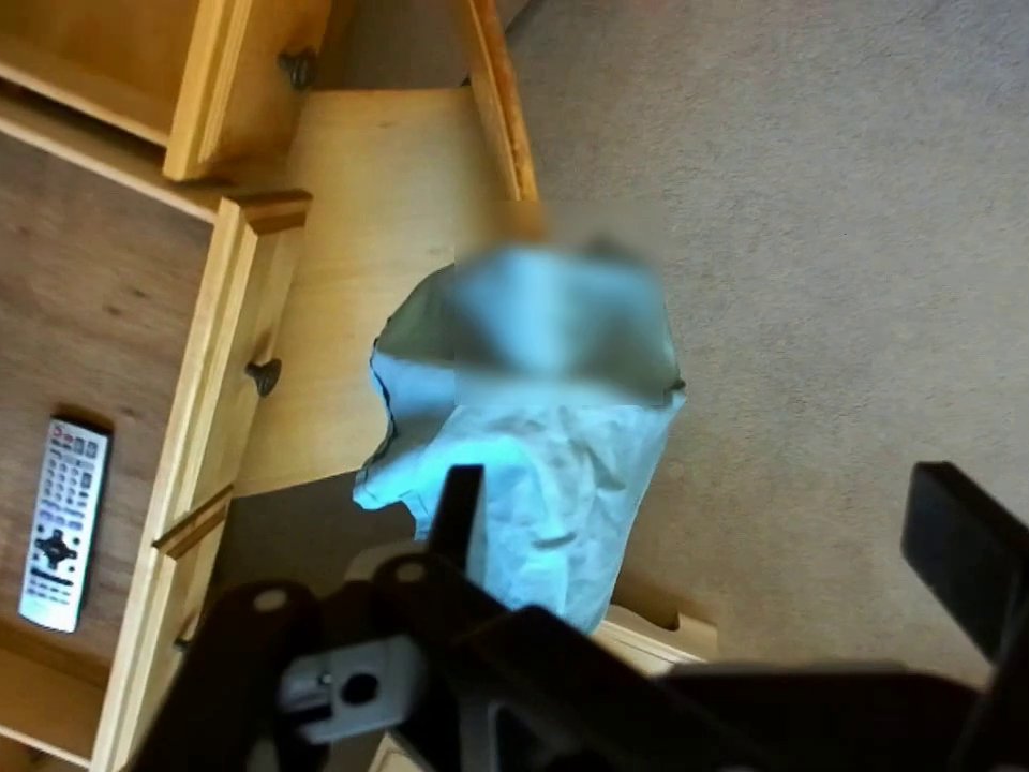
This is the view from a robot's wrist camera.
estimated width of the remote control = 5.3 cm
